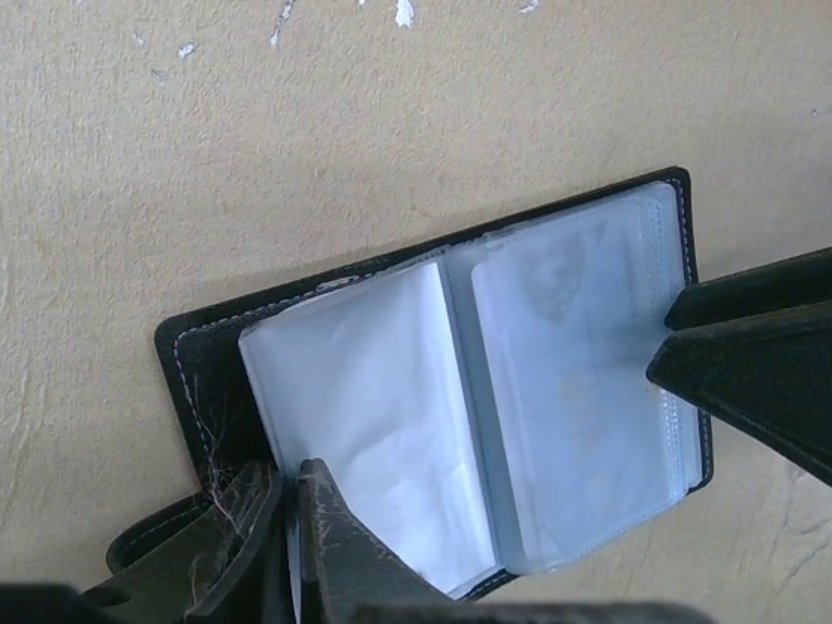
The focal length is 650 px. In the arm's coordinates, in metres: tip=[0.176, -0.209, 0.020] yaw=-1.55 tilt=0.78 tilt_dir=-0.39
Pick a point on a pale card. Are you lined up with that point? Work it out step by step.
Pale card: at (576, 359)
Going straight down, the gripper lands at: (274, 461)
Gap right in the picture ≈ 0.080 m
Gap up in the picture ≈ 0.024 m
Picture right, in the arm's axes = (cos(yaw), sin(yaw)) = (cos(-1.55), sin(-1.55)) = (0.021, -1.000)
Picture up, in the arm's axes = (-sin(yaw), cos(yaw)) = (1.000, 0.021)
Move = gap right × picture right + gap up × picture up = 0.080 × (0.021, -1.000) + 0.024 × (1.000, 0.021) = (0.026, -0.079) m
Target = tip + move = (0.176, -0.209) + (0.026, -0.079) = (0.202, -0.288) m
Distance to move = √(0.026² + (-0.079)²) = 0.083 m
Lined up (within 0.02 m)? 0.083 ≥ 0.02, so no
